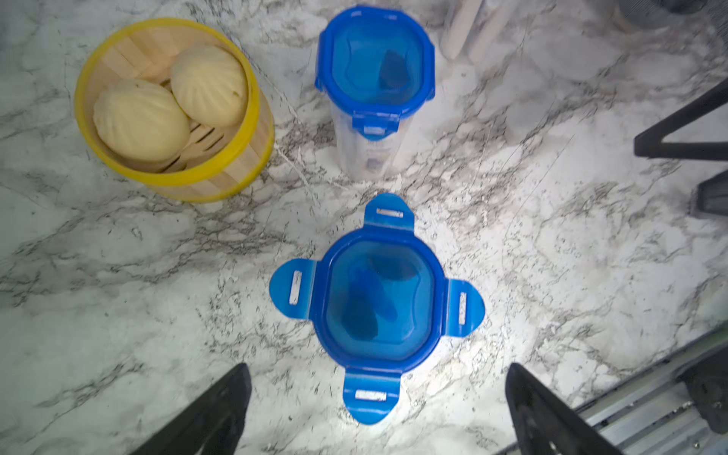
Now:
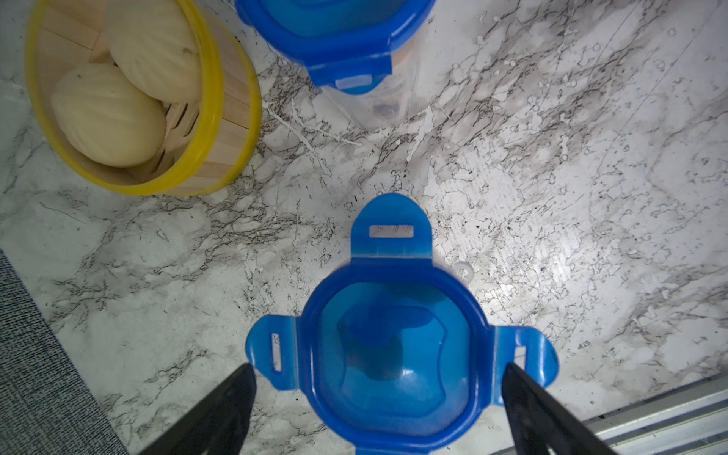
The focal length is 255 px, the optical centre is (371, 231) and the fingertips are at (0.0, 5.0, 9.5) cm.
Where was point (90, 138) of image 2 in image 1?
[123, 130]
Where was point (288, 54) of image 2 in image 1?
[340, 106]
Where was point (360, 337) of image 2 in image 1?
[361, 279]
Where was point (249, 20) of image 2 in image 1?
[322, 85]
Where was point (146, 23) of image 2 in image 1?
[213, 69]
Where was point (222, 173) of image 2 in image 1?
[227, 187]
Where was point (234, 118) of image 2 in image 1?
[255, 147]
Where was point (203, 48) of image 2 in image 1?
[251, 95]
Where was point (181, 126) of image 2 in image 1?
[204, 142]
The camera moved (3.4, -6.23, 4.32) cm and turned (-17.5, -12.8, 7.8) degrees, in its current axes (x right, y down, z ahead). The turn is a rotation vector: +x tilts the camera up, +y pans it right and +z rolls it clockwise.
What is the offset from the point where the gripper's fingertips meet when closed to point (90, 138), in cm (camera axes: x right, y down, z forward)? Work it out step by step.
Same point in image 1: (123, 130)
Lens distortion: small
Corrected for the turn = (123, 130) rotated by (17.5, 12.8, -7.8) degrees = (174, 87)
Parallax in x = 174 - 90 = 84 px
Pixels from centre = 174 - 371 = -197 px
Depth = (focal length × move right - pixels from centre × move ahead) / parallax = (255 × 3.4 - (-197) × 4.32) / 84 = (867 - (-851.04)) / 84 = 1718.04 / 84 = 20.5 cm
Right of the camera ≈ -22.7 cm
Down from the camera ≈ -7.0 cm
Offset = (right, down, depth) - fingertips = (-22.7, -7.0, 20.5) - (0.0, 5.0, 9.5) = (-22.7, -12.0, 11.0) cm
Would the fingertips close on that exact spot? no
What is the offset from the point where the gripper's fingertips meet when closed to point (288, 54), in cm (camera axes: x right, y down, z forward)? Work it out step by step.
Same point in image 1: (340, 106)
Lens distortion: small
Corrected for the turn = (340, 106) rotated by (17.5, 12.8, -7.8) degrees = (370, -6)
Parallax in x = 370 - 288 = 82 px
Pixels from centre = 370 - 371 = -1 px
Depth = (focal length × move right - pixels from centre × move ahead) / parallax = (255 × 3.4 - (-1) × 4.32) / 82 = (867 - (-4.32)) / 82 = 871.32 / 82 = 10.6 cm
Right of the camera ≈ -3.5 cm
Down from the camera ≈ -6.9 cm
Offset = (right, down, depth) - fingertips = (-3.5, -6.9, 10.6) - (0.0, 5.0, 9.5) = (-3.5, -11.9, 1.1) cm
Would the fingertips close on that exact spot? no
